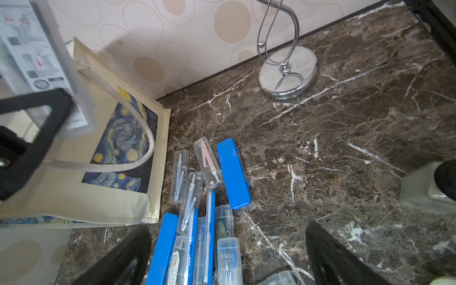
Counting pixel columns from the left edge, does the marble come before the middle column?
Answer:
no
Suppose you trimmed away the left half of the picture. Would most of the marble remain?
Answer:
yes
